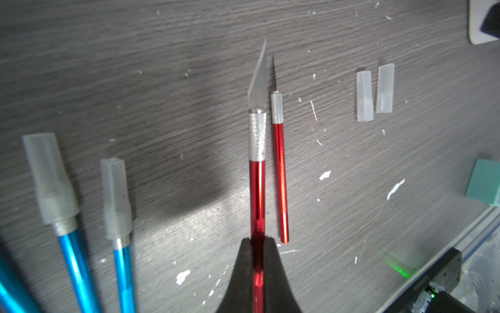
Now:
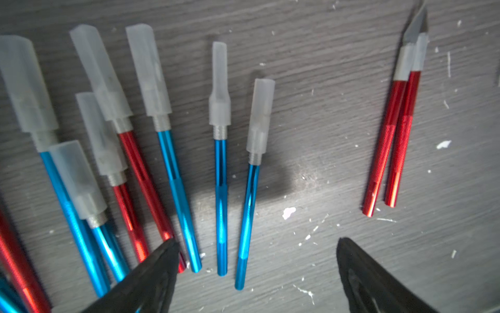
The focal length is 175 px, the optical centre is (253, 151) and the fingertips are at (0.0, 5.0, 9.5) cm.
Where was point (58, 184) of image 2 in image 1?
out of view
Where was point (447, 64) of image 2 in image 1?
[311, 110]
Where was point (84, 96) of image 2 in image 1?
out of view
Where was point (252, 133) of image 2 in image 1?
[106, 218]
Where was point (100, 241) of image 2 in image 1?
out of view
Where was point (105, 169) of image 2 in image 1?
out of view
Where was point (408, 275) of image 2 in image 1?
[321, 291]
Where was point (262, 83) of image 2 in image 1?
[107, 164]
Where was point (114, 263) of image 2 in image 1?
out of view
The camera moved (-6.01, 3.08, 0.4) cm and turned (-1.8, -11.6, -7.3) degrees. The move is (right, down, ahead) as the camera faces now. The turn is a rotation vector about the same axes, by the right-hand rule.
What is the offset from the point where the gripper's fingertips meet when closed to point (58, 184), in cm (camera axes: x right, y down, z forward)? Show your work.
Same point in image 1: out of view, so can't triangulate
Depth: about 9.5 cm
Right of the camera = (x - centre x) * depth / focal length = (58 - 253) * 9.5 / 175 = -10.6 cm
Down from the camera = (y - centre y) * depth / focal length = (184 - 151) * 9.5 / 175 = 1.8 cm
From the fingertips = (right, down, depth) - fingertips = (-10.6, 1.8, 9.5) - (0.0, 5.0, 9.5) = (-10.6, -3.2, 0.0) cm
If I closed now, would that point be between the fingertips? no
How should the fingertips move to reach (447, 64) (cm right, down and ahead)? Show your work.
Same point in image 1: (311, 110)
Lens distortion: small
With the camera's turn undone = (311, 110) rotated by (1.8, 11.6, 7.3) degrees = (360, 111)
Parallax in x = 360 - 447 = -87 px
Pixels from centre = 360 - 253 = 107 px
Depth = (focal length * move right - pixels from centre * move ahead) / parallax = (175 * (-6.01) - 107 * 0.4) / (-87) = (-1051.75 - 42.8) / (-87) = -1094.55 / (-87) = 12.6 cm
Right of the camera: about 14.0 cm
Down from the camera: about -5.8 cm
From the fingertips = (right, down, depth) - fingertips = (14.0, -5.8, 12.6) - (0.0, 5.0, 9.5) = (14.0, -10.8, 3.1) cm
If I closed now, would that point be between the fingertips? no
